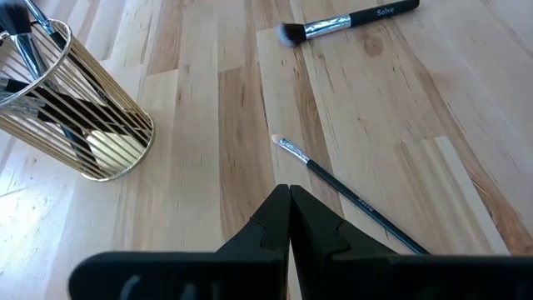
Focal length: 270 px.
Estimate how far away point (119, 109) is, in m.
0.217
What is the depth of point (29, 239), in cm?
21.6
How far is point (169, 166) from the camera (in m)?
0.227
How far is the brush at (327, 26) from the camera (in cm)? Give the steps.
Physical span ≈ 12.1 cm
Opposite edges: (279, 36), (400, 13)
Apparent span = √((400 − 279)² + (36 − 13)²) = 123 px
Distance = focal length × physical span / apparent span = 270 × 12.1 / 123 = 26.6 cm
